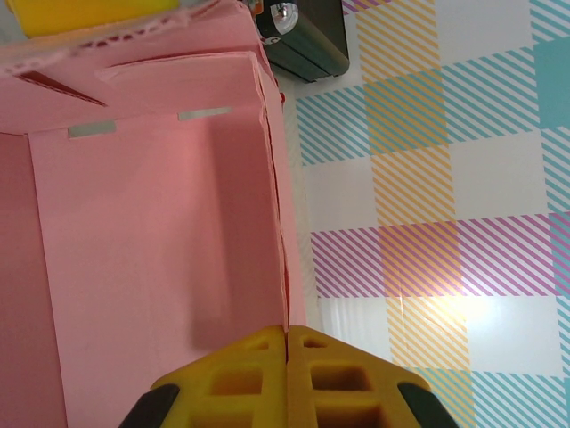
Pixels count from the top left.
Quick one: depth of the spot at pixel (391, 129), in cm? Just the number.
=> 40.8
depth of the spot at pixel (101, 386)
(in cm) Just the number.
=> 15.0
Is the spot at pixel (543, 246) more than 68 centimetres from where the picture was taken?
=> nope
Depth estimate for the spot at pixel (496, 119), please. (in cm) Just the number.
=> 36.7
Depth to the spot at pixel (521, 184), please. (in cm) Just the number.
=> 36.2
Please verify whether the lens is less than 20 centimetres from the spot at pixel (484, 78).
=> nope
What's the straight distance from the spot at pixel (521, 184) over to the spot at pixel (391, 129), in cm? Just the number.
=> 14.7
